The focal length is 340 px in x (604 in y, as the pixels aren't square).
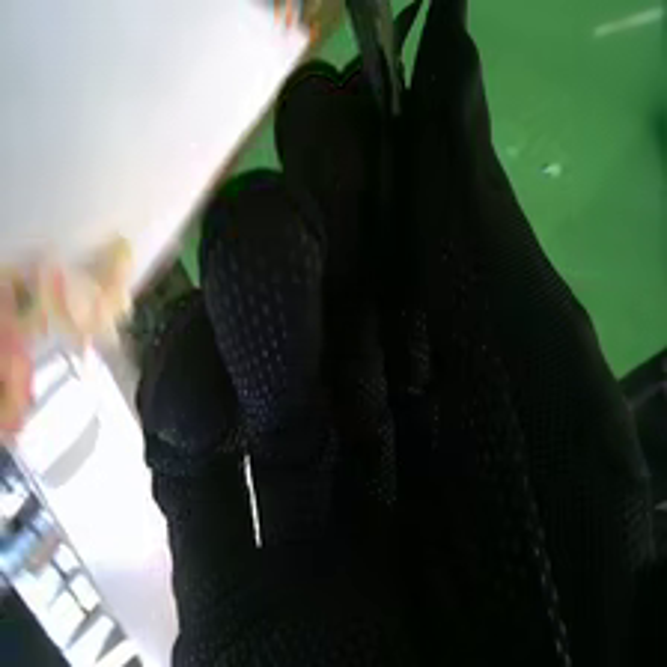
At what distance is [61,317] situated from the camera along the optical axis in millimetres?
244

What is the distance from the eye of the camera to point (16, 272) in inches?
7.69

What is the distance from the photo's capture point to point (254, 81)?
30.9 cm

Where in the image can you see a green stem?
(376,49)

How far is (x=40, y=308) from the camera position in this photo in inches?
8.07

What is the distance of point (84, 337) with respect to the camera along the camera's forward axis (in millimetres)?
256

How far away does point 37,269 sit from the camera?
20.6 cm

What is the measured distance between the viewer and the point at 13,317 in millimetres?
200

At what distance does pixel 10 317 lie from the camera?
0.656ft
